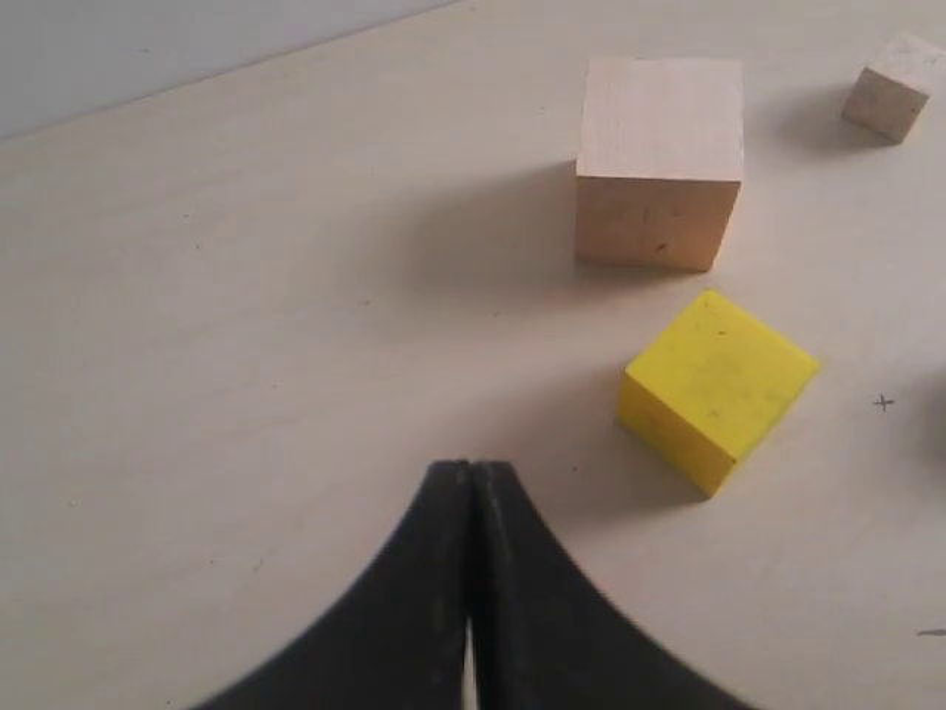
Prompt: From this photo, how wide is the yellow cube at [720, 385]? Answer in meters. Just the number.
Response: 0.058

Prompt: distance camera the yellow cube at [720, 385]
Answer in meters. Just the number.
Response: 0.301

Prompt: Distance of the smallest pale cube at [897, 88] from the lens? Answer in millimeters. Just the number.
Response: 418

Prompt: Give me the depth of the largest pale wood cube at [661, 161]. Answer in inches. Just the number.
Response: 13.9

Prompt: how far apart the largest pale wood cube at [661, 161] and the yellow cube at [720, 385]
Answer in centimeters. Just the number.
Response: 11.6

